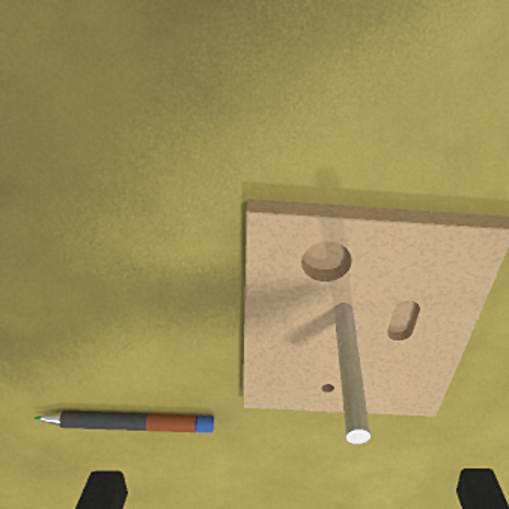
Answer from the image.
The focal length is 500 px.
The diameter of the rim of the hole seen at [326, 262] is 2.1cm.
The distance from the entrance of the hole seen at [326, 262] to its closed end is 0.8cm.
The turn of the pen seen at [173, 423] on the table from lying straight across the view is 1°.
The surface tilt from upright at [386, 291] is 90°.
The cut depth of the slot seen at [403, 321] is 0.6cm.
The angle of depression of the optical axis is 54°.
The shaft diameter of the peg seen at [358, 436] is 0.8cm.
